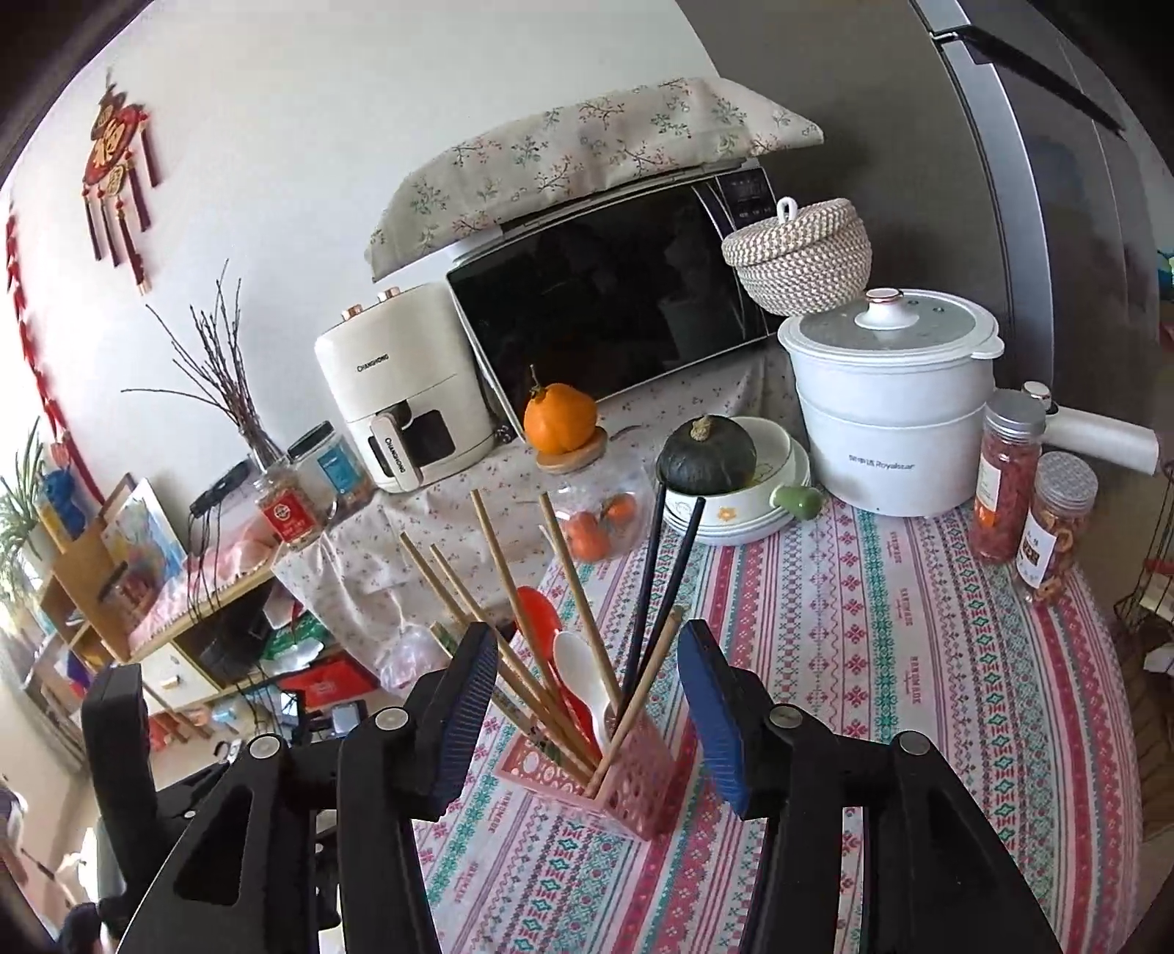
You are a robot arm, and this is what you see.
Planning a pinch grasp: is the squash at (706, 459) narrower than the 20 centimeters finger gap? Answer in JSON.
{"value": true}
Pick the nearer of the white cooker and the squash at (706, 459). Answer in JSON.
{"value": "white cooker"}
